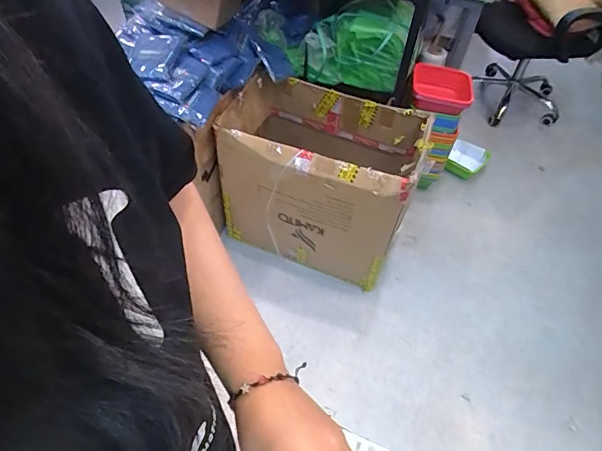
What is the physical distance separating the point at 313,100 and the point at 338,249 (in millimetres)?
519

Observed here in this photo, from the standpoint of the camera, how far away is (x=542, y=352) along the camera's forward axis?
5.032 feet

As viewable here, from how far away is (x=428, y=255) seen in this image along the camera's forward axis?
1692mm

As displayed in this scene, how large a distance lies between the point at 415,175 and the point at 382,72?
0.47 meters

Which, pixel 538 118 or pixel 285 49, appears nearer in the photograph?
pixel 285 49

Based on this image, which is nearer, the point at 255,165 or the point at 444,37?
the point at 255,165

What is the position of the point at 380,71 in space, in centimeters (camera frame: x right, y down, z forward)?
(27.4, -53.3, 144.6)

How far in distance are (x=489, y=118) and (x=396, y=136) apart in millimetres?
1270

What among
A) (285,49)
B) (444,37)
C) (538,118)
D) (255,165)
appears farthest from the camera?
(538,118)

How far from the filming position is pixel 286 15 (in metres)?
1.45

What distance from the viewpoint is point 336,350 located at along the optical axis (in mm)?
1399

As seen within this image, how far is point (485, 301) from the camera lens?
1.63 m

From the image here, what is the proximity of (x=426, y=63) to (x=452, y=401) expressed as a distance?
4.240 ft

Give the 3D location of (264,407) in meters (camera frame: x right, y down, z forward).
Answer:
(-0.027, 0.134, 0.315)

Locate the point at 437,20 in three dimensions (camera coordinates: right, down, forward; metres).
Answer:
(0.663, -0.999, 2.036)

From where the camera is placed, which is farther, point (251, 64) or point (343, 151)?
point (343, 151)

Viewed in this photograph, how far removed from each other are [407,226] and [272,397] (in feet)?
4.80

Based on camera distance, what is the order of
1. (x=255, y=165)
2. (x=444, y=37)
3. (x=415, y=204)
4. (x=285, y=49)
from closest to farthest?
(x=255, y=165) < (x=285, y=49) < (x=415, y=204) < (x=444, y=37)

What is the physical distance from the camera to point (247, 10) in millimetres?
1454

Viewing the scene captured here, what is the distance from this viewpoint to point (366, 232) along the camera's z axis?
132.2 cm

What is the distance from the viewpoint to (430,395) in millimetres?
1336

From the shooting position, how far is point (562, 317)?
164.0 cm

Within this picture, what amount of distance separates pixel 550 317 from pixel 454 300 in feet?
1.28
